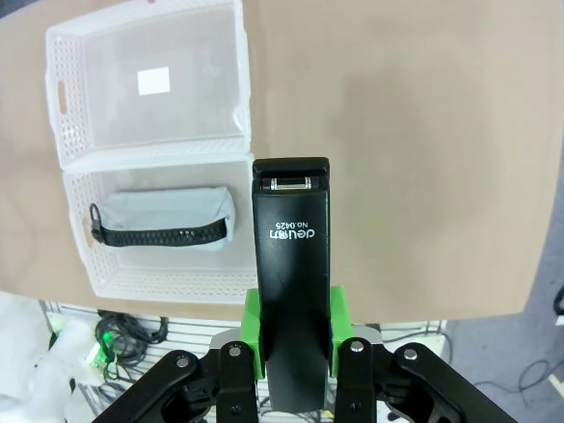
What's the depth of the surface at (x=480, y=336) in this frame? 162.8 cm
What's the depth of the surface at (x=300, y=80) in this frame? 44.3 cm
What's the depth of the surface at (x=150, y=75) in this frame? 45.4 cm
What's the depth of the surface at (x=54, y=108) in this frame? 40.9 cm
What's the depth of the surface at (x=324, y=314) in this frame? 12.4 cm
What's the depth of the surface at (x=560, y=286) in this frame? 146.9 cm
